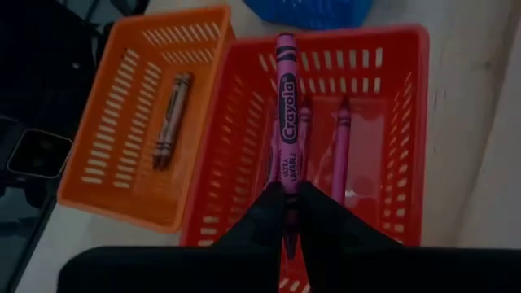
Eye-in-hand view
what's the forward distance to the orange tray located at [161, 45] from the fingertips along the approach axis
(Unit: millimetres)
That'd be 148 mm.
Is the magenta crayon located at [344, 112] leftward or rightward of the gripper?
Hmm, right.
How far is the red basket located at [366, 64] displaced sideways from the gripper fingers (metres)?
Looks like 0.048 m to the right.
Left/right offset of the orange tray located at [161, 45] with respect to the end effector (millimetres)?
It comes to 99 mm to the left.
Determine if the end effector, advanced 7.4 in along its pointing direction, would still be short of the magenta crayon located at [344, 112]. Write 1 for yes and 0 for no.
0
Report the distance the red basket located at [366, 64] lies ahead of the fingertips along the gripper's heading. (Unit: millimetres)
Around 63 mm to go.
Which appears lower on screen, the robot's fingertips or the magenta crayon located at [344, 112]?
In the picture, the robot's fingertips appear lower than the magenta crayon located at [344, 112].
